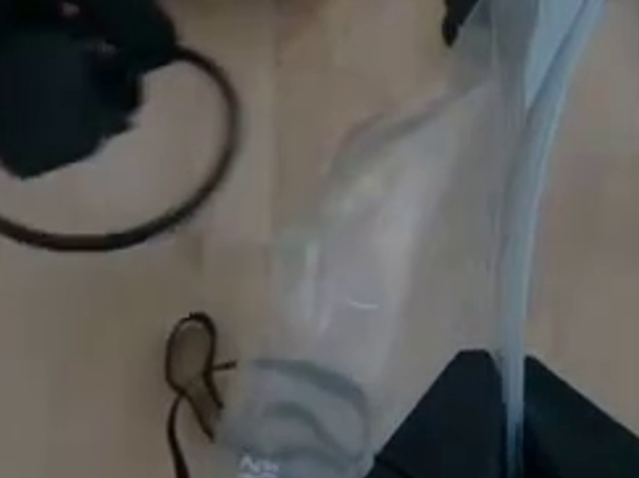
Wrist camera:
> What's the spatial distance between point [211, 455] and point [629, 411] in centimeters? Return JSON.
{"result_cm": 24}
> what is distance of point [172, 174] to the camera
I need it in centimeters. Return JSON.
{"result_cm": 59}
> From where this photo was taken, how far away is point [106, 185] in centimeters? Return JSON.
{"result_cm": 58}
